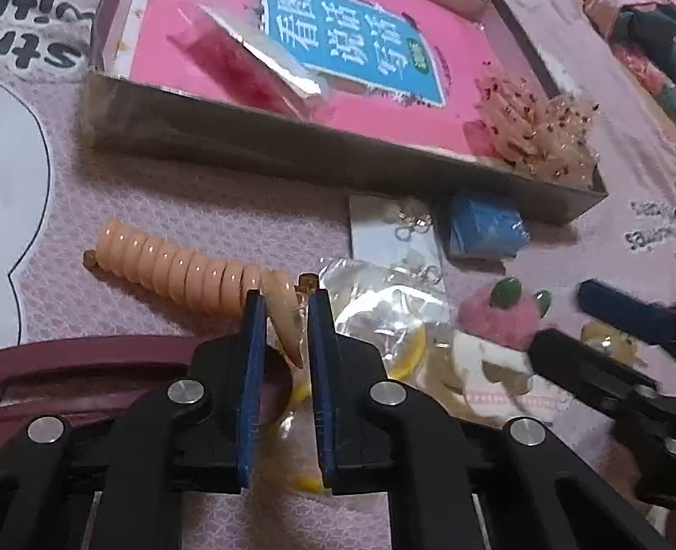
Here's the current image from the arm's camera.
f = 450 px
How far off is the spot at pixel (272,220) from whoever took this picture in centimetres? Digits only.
17.8

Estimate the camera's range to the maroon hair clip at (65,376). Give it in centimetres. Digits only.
10.6

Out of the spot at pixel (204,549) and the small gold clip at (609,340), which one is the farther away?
small gold clip at (609,340)

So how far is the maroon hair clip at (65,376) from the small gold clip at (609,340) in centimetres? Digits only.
26.7

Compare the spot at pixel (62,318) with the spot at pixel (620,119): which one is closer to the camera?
spot at pixel (62,318)

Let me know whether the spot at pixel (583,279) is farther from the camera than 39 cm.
No

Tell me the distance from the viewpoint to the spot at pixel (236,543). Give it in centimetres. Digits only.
11.9

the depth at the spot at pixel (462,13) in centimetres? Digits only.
35.4

